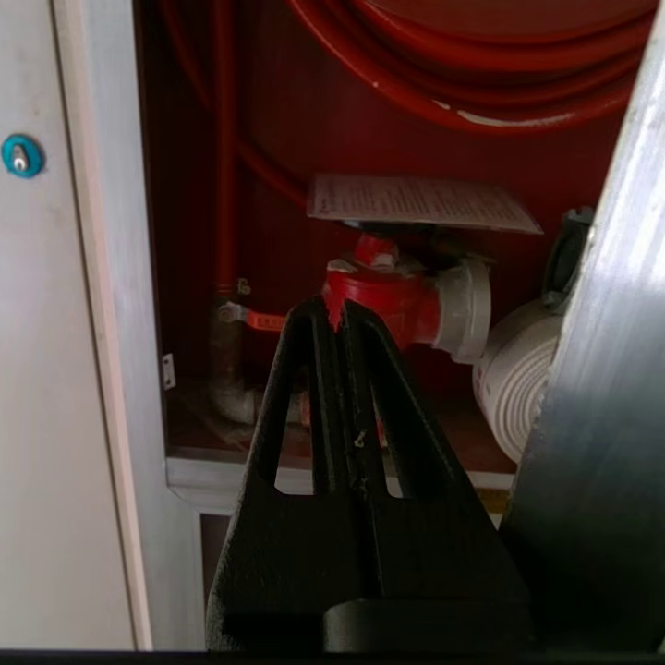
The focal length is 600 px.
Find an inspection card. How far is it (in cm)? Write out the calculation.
Position in the image: (417, 201)
Edges: (309, 193), (524, 209)
Size in pixels = √((524 - 309)² + (209 - 193)²) = 216 px
Real size ≈ 18.6 cm
Distance from the camera = focal length × real size / size in pixels = 600 × 18.6 / 216 = 51.7 cm
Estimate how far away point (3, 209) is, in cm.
70.7
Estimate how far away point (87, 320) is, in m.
0.78
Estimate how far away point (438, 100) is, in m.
0.48
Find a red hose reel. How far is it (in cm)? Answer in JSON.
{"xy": [474, 64], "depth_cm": 45.7}
